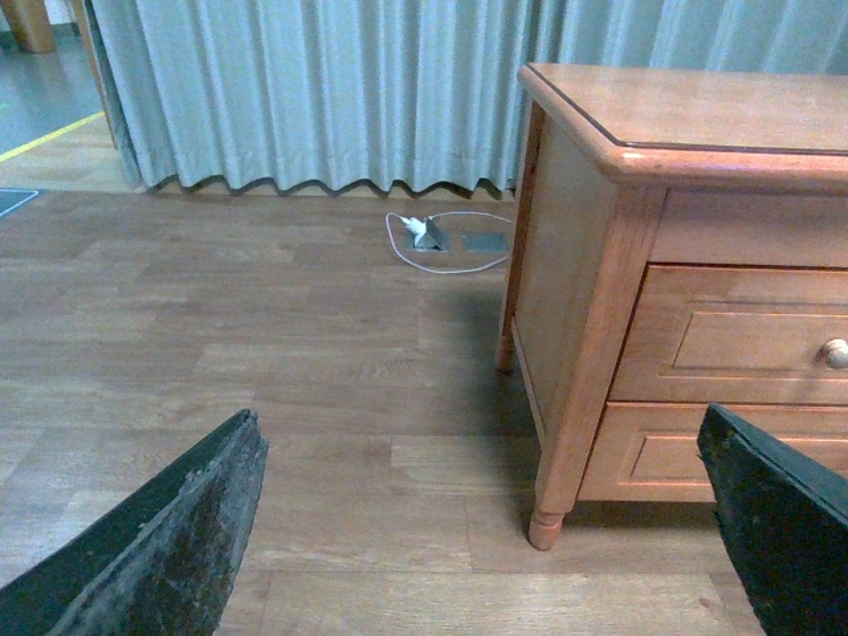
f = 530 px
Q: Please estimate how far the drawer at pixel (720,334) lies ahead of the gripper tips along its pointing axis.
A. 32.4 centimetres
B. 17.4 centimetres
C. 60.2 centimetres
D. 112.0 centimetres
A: A
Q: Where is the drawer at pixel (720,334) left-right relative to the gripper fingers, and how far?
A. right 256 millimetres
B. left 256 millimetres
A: A
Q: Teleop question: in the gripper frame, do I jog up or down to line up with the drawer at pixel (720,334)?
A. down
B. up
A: A
